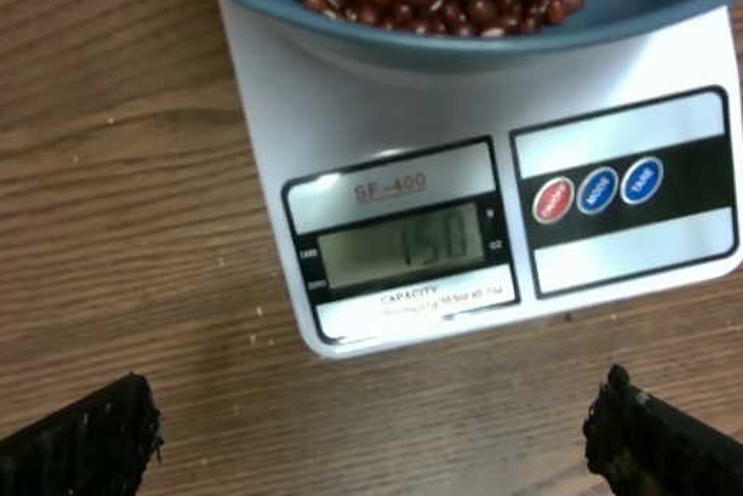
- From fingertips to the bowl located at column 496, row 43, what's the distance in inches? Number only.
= 2.8
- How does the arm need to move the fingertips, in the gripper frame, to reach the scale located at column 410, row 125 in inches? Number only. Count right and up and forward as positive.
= (0.4, 1.6, 2.9)
